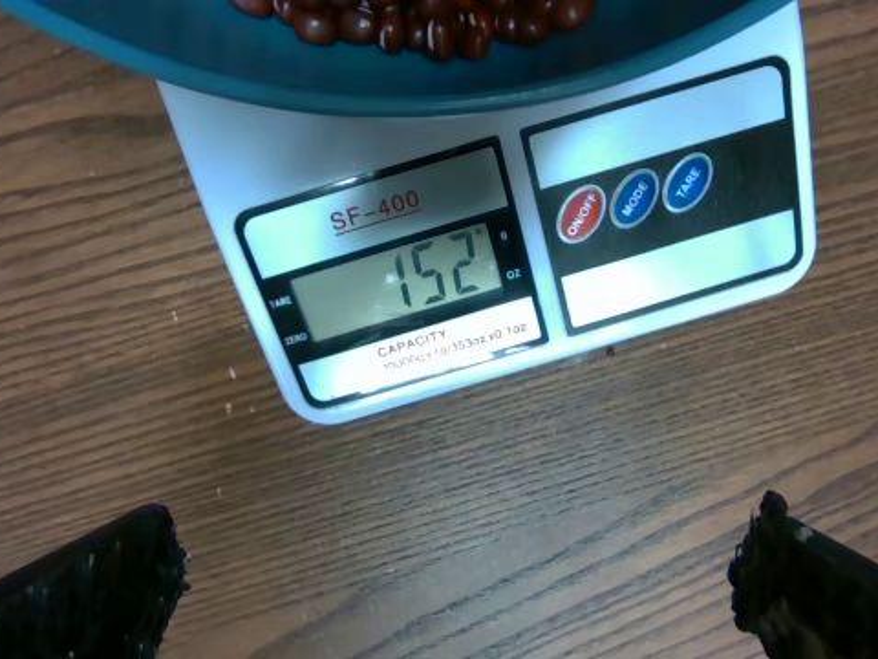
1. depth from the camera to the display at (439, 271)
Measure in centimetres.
about 15.5 cm
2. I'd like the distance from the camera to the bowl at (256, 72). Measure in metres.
about 0.072 m
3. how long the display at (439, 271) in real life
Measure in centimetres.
about 5.2 cm
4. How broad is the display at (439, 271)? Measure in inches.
about 0.7 in
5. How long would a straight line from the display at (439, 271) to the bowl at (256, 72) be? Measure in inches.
about 3.4 in
